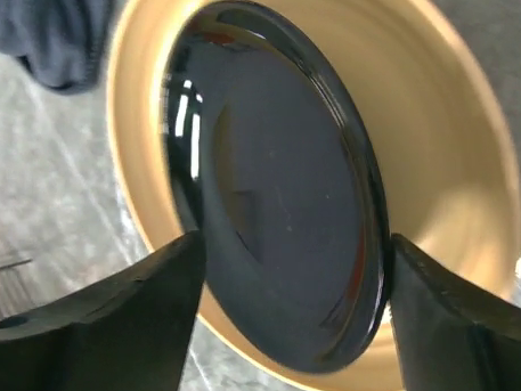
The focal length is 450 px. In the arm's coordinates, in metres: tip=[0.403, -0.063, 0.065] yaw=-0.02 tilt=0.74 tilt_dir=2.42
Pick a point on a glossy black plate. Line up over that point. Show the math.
Glossy black plate: pixel (266, 201)
Going straight down, the gripper lands at: (306, 232)
Offset right in the picture ≈ -0.020 m
Offset up in the picture ≈ 0.006 m
Picture right, in the arm's axes = (cos(yaw), sin(yaw)) = (cos(-0.02), sin(-0.02)) = (1.000, -0.020)
Picture up, in the arm's axes = (-sin(yaw), cos(yaw)) = (0.020, 1.000)
Move = offset right * picture right + offset up * picture up = -0.020 * (1.000, -0.020) + 0.006 * (0.020, 1.000) = (-0.020, 0.006) m
Target = tip + move = (0.403, -0.063) + (-0.020, 0.006) = (0.383, -0.057) m
Length of the move = sqrt((-0.020)^2 + 0.006^2) = 0.021 m
Lined up before the move (within 0.02 m)? 0.021 >= 0.02, so no
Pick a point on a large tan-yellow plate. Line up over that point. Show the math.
Large tan-yellow plate: pixel (437, 144)
Going straight down, the gripper lands at: (306, 232)
Offset right in the picture ≈ 0.028 m
Offset up in the picture ≈ 0.027 m
Picture right, in the arm's axes = (cos(yaw), sin(yaw)) = (cos(-0.02), sin(-0.02)) = (1.000, -0.020)
Picture up, in the arm's axes = (-sin(yaw), cos(yaw)) = (0.020, 1.000)
Move = offset right * picture right + offset up * picture up = 0.028 * (1.000, -0.020) + 0.027 * (0.020, 1.000) = (0.029, 0.026) m
Target = tip + move = (0.403, -0.063) + (0.029, 0.026) = (0.432, -0.037) m
Length of the move = sqrt(0.029^2 + 0.026^2) = 0.039 m
Lined up before the move (within 0.02 m)? 0.039 >= 0.02, so no
